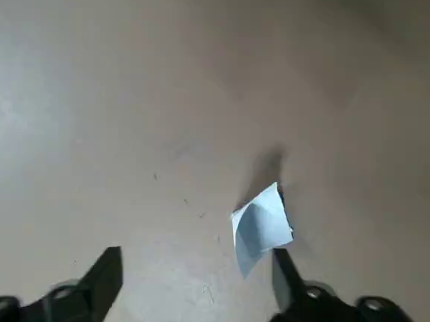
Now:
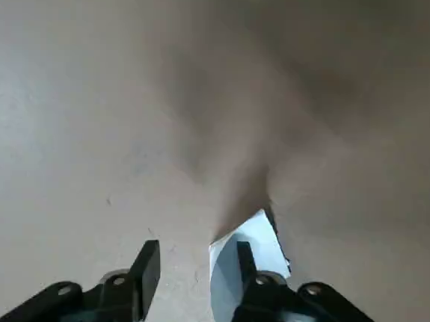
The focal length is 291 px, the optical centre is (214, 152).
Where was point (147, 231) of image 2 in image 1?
[183, 201]
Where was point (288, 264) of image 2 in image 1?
[291, 230]
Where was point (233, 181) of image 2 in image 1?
[253, 162]
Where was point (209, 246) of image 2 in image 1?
[231, 214]
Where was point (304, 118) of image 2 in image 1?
[309, 117]
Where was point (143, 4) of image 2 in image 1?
[195, 28]
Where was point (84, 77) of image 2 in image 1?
[145, 78]
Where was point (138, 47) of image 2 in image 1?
[189, 58]
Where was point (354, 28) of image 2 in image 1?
[347, 54]
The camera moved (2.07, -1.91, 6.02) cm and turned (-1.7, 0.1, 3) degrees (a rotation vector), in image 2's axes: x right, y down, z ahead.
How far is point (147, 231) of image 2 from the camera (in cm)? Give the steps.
Same point in image 1: (183, 201)
Lens distortion: small
Corrected for the turn = (183, 201) rotated by (1.7, -0.1, -3) degrees = (185, 194)
Parallax in x = 185 - 147 = 38 px
Pixels from centre = 185 - 214 = -29 px
Depth = (focal length · move right - pixels from centre · move ahead) / parallax = (291 · 2.07 - (-29) · 6.02) / 38 = (602.37 - (-174.58)) / 38 = 776.95 / 38 = 20.4 cm
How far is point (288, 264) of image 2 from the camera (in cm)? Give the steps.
Same point in image 1: (291, 230)
Lens distortion: small
Corrected for the turn = (291, 230) rotated by (1.7, -0.1, -3) degrees = (294, 217)
Parallax in y = 217 - 264 = -47 px
Pixels from centre = 217 - 152 = 65 px
Depth = (focal length · move down - pixels from centre · move ahead) / parallax = (291 · (-1.91) - 65 · 6.02) / (-47) = (-555.81 - 391.3) / (-47) = -947.11 / (-47) = 20.2 cm
